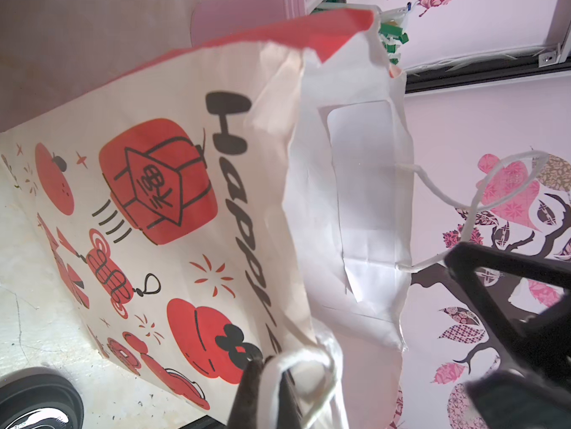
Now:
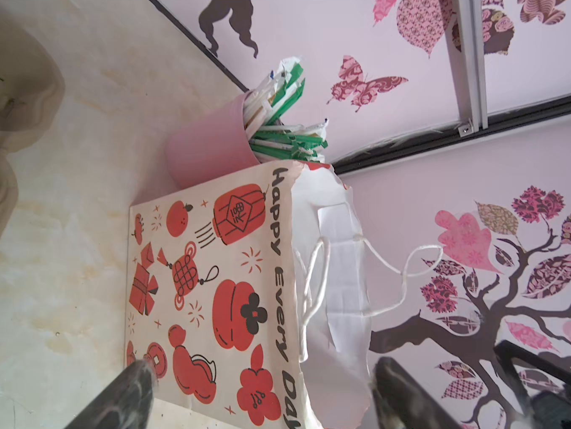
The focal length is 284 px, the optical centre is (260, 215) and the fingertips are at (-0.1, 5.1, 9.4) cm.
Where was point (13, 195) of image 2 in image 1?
out of view
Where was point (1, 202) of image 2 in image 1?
out of view
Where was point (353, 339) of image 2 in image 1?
[380, 291]
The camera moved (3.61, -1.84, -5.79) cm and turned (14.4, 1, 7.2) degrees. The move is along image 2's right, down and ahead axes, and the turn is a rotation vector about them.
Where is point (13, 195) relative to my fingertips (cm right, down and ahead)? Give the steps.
Same point in image 1: out of view, so can't triangulate
Estimated depth: about 23.0 cm
Right of the camera: about -20.1 cm
Down from the camera: about -1.5 cm
From the fingertips = (right, down, depth) - fingertips = (-20.1, -1.5, 23.0) - (-0.1, 5.1, 9.4) = (-20.0, -6.6, 13.6) cm
Between the fingers? no
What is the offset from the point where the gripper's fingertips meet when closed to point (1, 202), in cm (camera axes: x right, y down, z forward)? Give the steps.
Same point in image 1: out of view, so can't triangulate
Estimated depth: about 22.4 cm
Right of the camera: about -20.6 cm
Down from the camera: about -1.0 cm
From the fingertips = (right, down, depth) - fingertips = (-20.6, -1.0, 22.4) - (-0.1, 5.1, 9.4) = (-20.5, -6.1, 13.0) cm
Between the fingers? no
